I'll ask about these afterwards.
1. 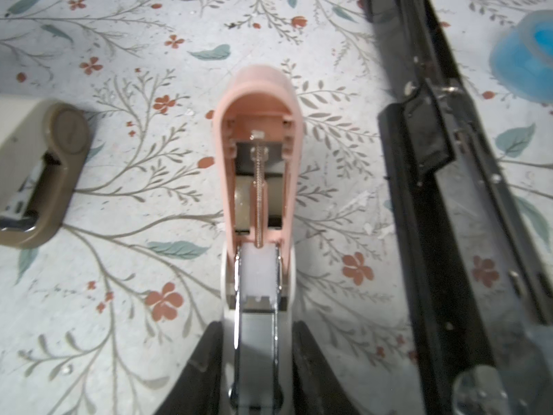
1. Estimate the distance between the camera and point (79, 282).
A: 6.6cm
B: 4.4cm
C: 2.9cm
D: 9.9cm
D: 9.9cm
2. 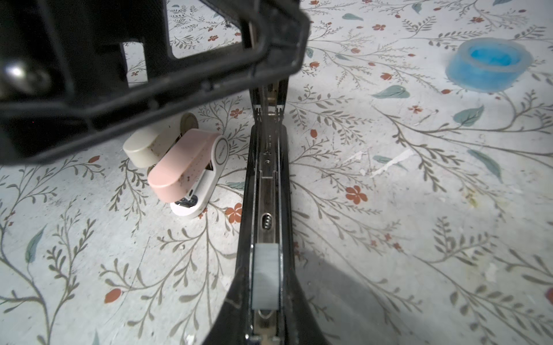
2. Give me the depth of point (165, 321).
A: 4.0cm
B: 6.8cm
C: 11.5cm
C: 11.5cm
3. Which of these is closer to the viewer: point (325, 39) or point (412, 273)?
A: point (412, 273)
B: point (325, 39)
A: point (412, 273)
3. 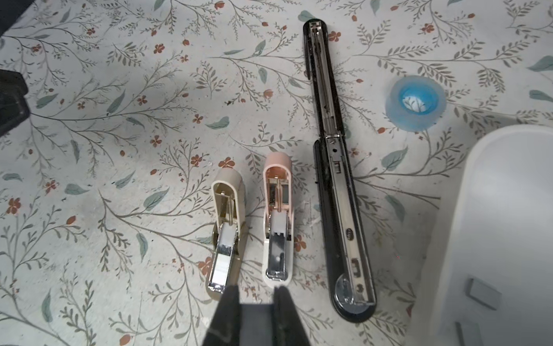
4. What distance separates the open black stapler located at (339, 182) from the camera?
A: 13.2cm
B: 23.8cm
B: 23.8cm
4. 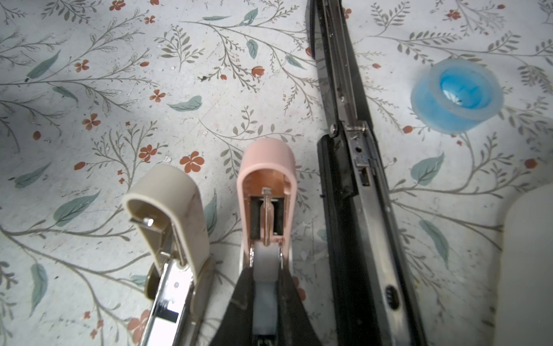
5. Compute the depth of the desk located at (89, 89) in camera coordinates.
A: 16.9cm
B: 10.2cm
A: 16.9cm
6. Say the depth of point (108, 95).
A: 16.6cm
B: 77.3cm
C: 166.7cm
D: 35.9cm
A: 16.6cm
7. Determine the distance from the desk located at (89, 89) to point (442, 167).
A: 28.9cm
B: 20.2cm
A: 28.9cm
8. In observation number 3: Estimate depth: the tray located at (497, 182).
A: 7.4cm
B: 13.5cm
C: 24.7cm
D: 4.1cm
C: 24.7cm
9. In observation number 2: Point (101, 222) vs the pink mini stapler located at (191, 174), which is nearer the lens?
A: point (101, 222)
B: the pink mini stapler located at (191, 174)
B: the pink mini stapler located at (191, 174)
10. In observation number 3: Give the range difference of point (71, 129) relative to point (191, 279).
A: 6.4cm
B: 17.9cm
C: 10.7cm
A: 6.4cm
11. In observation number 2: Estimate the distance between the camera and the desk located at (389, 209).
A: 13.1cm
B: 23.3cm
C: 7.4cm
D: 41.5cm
A: 13.1cm
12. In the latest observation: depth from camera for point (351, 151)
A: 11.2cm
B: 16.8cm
A: 11.2cm
